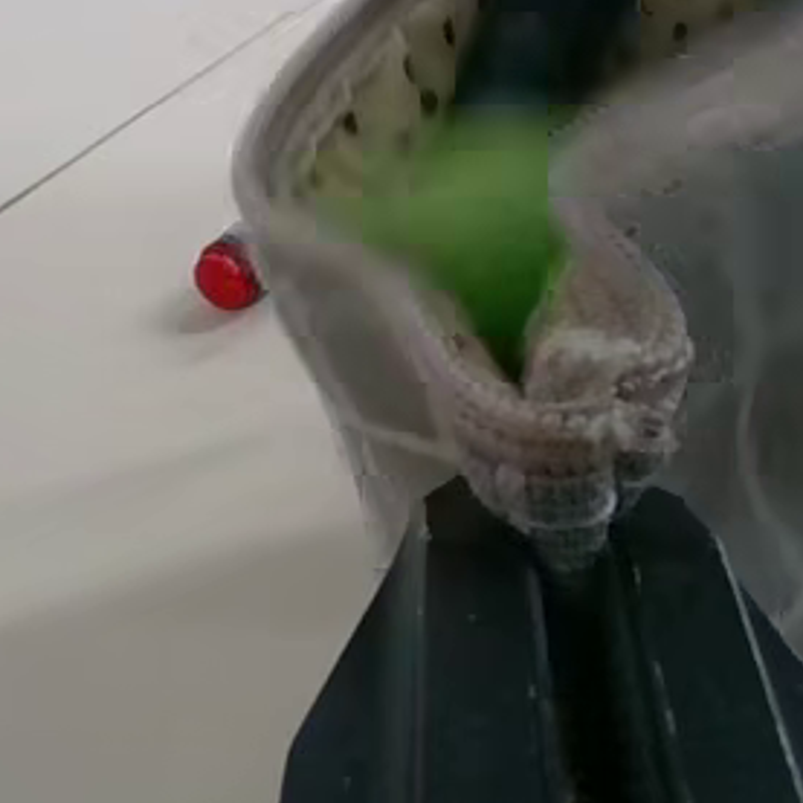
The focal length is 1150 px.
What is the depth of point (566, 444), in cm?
7.0
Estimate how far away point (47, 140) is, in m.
0.38
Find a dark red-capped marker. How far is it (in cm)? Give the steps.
Location: (227, 276)
Edge pixels: (212, 241), (237, 309)
Size in pixels = √((237 − 212)² + (309 − 241)²) = 72 px
Physical size ≈ 1.8 cm
Distance = focal length × physical size / size in pixels = 1150 × 1.8 / 72 = 28.8 cm
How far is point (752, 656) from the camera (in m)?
0.07
